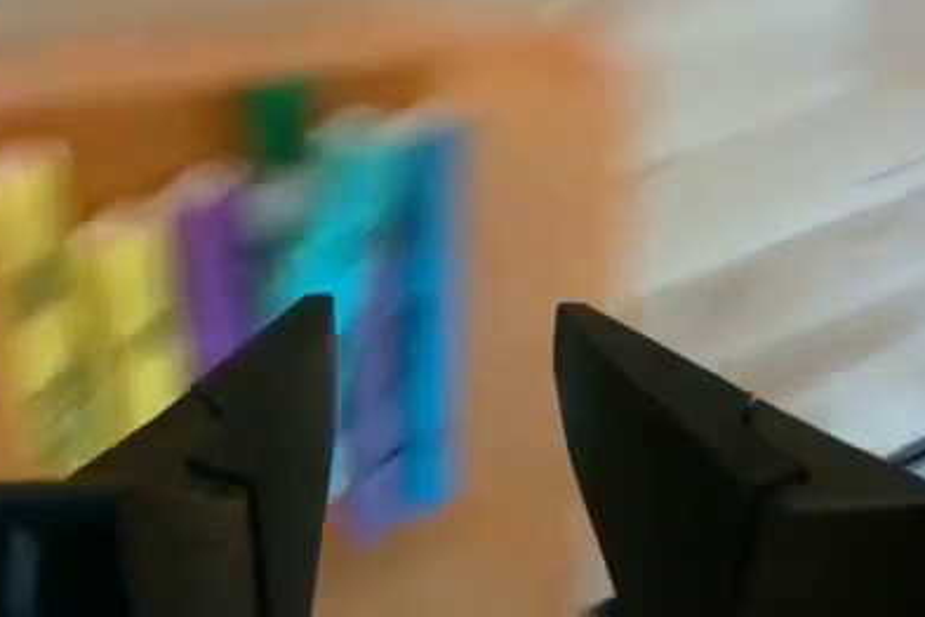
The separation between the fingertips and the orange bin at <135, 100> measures 4 inches.
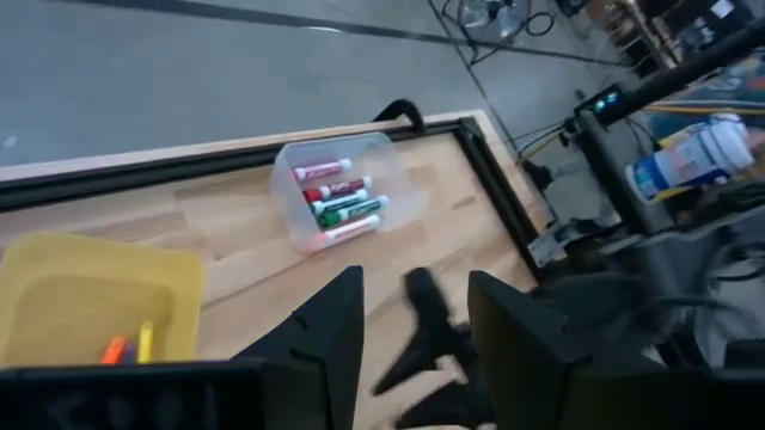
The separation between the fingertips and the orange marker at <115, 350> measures 13 inches.
